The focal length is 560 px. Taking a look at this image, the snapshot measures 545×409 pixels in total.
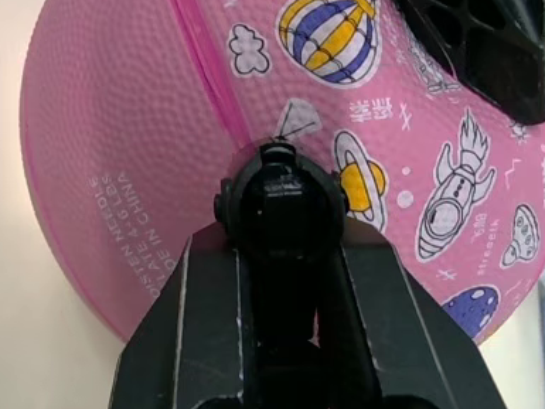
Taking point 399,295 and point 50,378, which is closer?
point 399,295

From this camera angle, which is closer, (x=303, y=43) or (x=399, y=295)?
(x=399, y=295)

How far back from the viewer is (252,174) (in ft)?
0.276

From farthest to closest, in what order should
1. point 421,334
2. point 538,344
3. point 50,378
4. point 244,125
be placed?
point 538,344 > point 50,378 > point 244,125 > point 421,334

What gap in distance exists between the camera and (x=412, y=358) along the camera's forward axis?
0.213 feet

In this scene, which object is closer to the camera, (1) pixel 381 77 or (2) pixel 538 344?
(1) pixel 381 77

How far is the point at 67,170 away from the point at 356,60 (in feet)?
0.227

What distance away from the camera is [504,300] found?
136mm

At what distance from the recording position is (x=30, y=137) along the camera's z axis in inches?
5.48

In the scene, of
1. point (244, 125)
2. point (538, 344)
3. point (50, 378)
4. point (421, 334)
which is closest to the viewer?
point (421, 334)

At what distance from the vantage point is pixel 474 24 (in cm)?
10.6

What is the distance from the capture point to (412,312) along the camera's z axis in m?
0.070

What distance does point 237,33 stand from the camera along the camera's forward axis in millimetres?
102

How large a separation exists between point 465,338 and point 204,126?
0.058 meters

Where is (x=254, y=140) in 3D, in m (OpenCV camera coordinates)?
(-0.004, -0.011, 0.099)

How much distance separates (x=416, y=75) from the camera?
0.356 ft

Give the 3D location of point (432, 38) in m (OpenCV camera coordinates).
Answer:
(0.031, -0.032, 0.111)

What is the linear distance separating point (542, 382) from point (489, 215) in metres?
0.416

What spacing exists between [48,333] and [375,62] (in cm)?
16.8

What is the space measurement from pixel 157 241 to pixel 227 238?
0.033 meters

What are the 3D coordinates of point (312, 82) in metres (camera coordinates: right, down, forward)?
(0.007, -0.022, 0.101)

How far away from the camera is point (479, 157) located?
116mm
